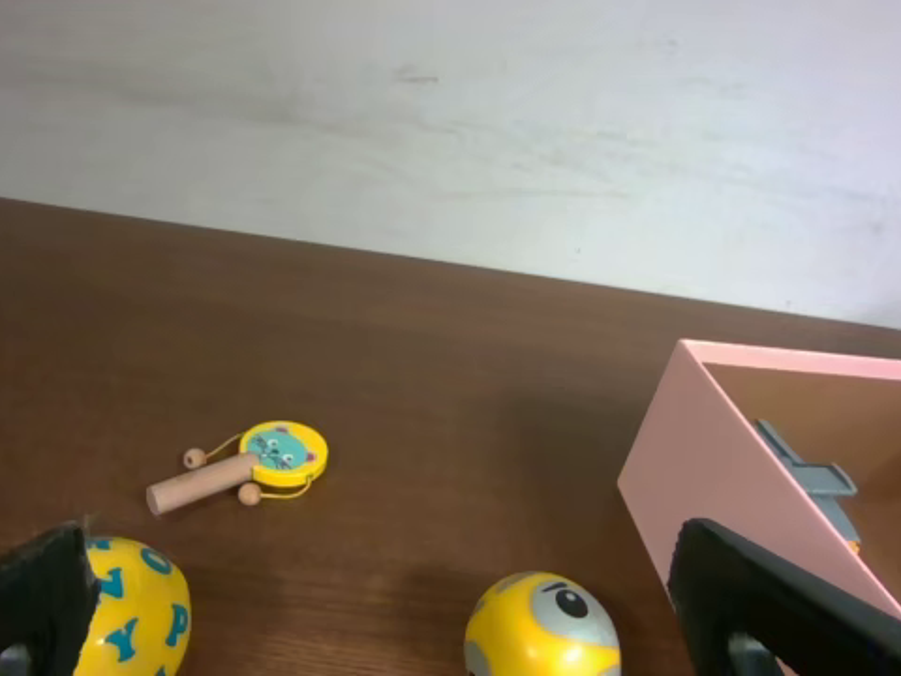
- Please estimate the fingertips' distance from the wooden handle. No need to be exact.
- roughly 24 centimeters
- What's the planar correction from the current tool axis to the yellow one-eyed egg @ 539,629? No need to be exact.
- 5 centimeters to the right, then 12 centimeters down
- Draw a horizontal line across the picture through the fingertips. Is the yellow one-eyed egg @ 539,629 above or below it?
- below
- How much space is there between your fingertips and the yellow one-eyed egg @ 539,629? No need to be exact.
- roughly 15 centimeters
